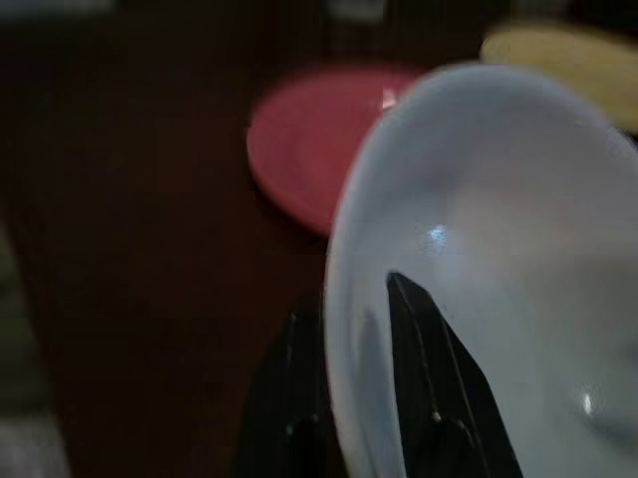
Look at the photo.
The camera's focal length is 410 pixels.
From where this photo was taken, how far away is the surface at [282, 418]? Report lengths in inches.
Approximately 2.6 in.

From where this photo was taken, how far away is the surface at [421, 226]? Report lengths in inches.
Approximately 5.3 in.

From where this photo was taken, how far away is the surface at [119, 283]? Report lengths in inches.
Approximately 8.2 in.

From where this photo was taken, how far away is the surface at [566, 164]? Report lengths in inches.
Approximately 5.2 in.

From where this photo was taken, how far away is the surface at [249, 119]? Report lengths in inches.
Approximately 12.2 in.

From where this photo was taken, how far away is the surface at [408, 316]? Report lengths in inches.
Approximately 3.2 in.

